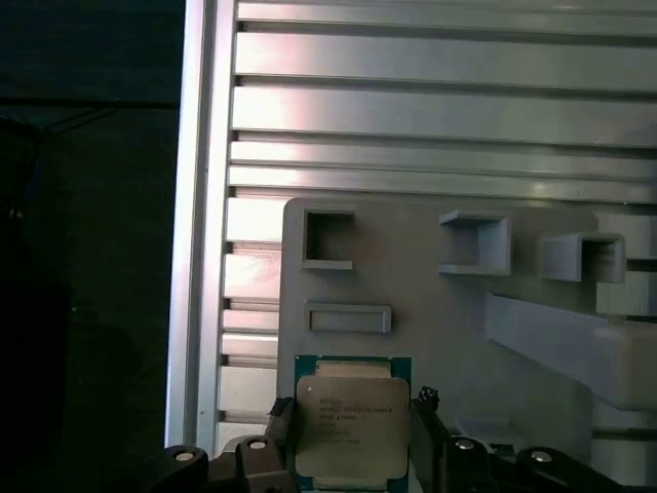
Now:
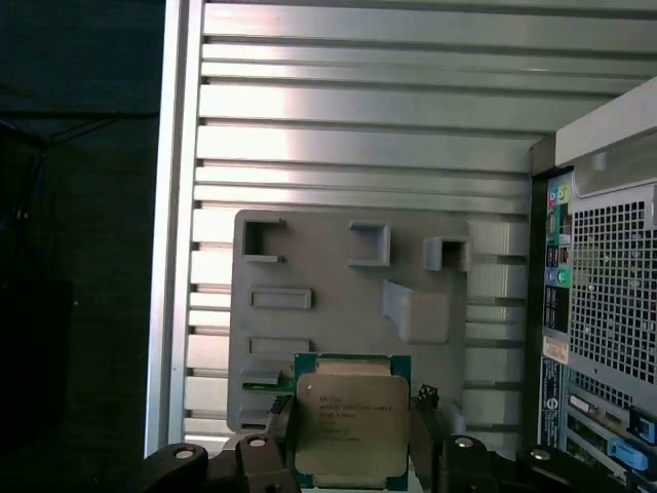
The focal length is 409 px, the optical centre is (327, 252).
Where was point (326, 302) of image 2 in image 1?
[409, 323]
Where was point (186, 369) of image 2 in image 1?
[217, 411]
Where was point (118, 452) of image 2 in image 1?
[121, 471]
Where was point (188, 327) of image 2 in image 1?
[220, 355]
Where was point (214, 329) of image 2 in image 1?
[254, 358]
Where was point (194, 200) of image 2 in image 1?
[228, 186]
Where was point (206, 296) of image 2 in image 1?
[244, 314]
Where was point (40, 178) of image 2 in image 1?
[36, 173]
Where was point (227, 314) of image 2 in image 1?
[273, 339]
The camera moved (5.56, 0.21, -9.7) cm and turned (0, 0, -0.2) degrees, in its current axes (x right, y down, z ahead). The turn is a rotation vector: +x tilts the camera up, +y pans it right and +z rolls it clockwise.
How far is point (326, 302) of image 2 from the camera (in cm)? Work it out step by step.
Match in image 1: (409, 323)
Lens distortion: small
With the camera's turn undone = (409, 323) rotated by (0, 0, 0.2) degrees = (409, 323)
Disparity in x = 409 - 326 = 83 px
Pixels from centre = 409 - 327 = 82 px
Depth = (focal length * move right - pixels from centre * move ahead) / disparity = (409 * 5.56 - 82 * (-9.7)) / 83 = (2274.04 - (-795.4)) / 83 = 3069.44 / 83 = 37.0 cm
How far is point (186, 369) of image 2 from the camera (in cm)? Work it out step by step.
Match in image 1: (217, 411)
Lens distortion: small
With the camera's turn undone = (217, 411) rotated by (0, 0, 0.2) degrees = (216, 411)
Disparity in y = 411 - 369 = 42 px
Pixels from centre = 411 - 252 = 159 px
Depth = (focal length * move down - pixels from centre * move ahead) / disparity = (409 * 0.21 - 159 * (-9.7)) / 42 = (85.89 - (-1542.3)) / 42 = 1628.19 / 42 = 38.8 cm
